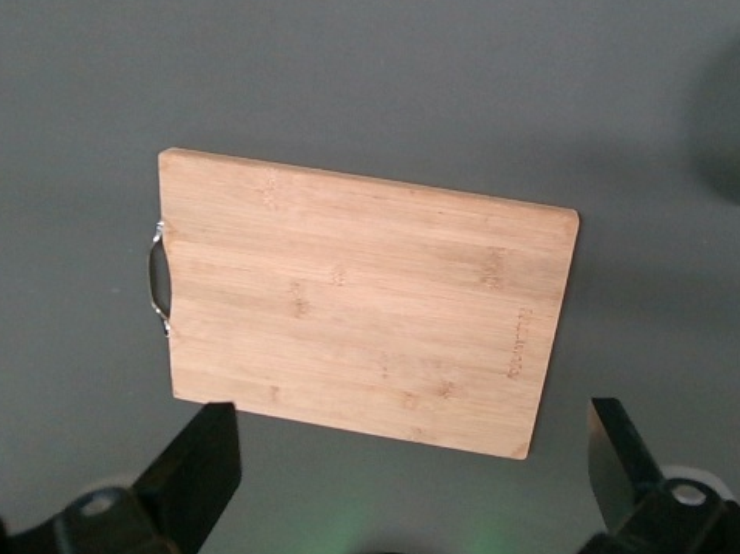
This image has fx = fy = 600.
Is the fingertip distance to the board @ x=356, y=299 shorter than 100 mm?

no

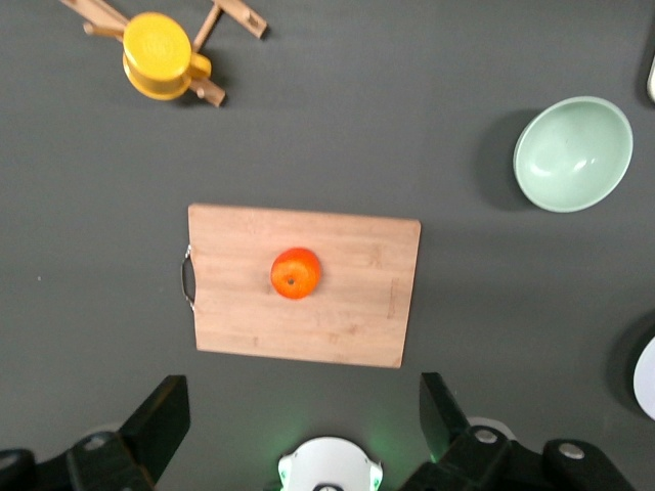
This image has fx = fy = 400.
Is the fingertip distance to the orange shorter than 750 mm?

yes

